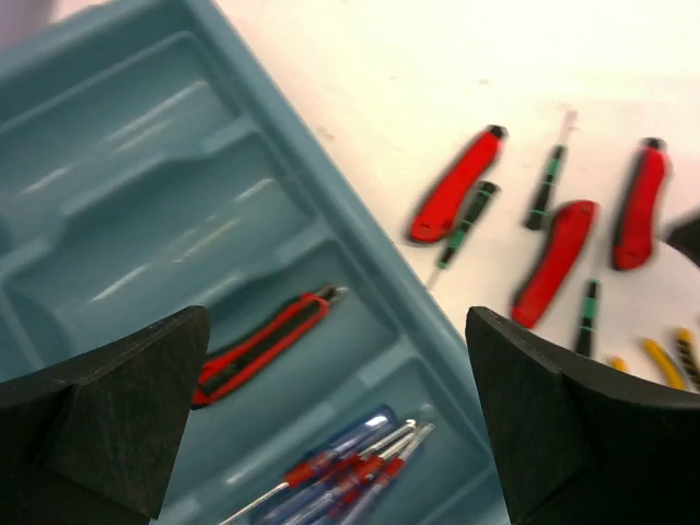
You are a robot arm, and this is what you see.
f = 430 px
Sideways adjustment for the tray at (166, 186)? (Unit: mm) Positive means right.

-153

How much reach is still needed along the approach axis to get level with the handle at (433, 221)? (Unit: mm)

205

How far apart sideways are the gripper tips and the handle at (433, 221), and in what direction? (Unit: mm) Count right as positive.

81

